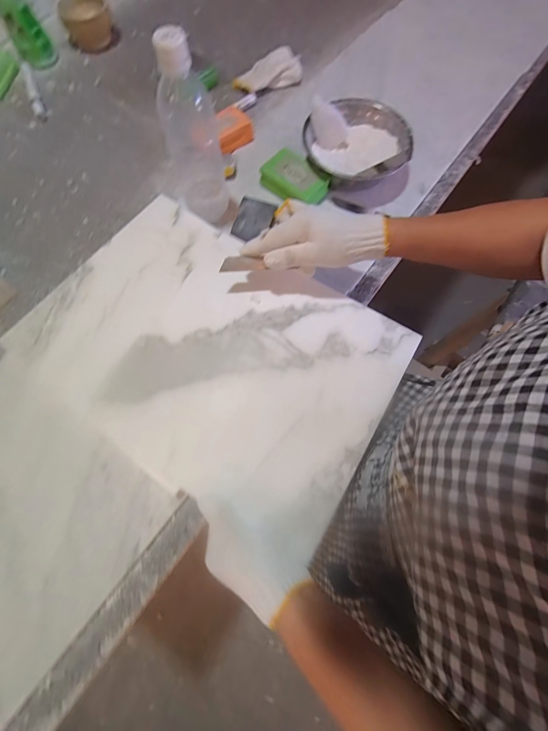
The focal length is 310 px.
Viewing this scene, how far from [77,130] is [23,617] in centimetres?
70.6

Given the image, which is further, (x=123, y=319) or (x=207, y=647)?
(x=207, y=647)

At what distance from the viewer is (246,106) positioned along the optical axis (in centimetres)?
56.2

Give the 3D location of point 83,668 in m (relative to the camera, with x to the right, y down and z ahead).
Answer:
(-0.194, 0.308, 0.318)

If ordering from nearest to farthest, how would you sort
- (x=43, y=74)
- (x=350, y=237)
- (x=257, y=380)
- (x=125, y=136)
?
(x=350, y=237)
(x=257, y=380)
(x=125, y=136)
(x=43, y=74)

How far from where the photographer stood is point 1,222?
487 mm

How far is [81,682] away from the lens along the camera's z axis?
318 millimetres

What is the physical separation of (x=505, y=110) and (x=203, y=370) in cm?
73.4

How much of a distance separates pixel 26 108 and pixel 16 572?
0.74 m

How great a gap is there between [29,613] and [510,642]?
1.373ft

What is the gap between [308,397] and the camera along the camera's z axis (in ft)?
1.22

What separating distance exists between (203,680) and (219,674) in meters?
0.05

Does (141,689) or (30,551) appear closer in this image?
(30,551)

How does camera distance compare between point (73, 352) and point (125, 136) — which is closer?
point (73, 352)

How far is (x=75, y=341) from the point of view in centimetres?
38.9

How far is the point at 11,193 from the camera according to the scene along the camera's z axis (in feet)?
1.66

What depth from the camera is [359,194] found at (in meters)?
0.49

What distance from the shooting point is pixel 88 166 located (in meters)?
0.52

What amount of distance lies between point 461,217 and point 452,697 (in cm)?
38.7

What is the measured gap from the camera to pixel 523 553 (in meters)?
0.14

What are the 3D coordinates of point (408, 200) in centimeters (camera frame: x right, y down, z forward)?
(21.3, -26.1, 49.5)

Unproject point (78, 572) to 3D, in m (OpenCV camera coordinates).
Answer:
(-0.211, 0.222, 0.337)

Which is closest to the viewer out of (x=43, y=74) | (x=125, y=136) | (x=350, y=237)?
(x=350, y=237)
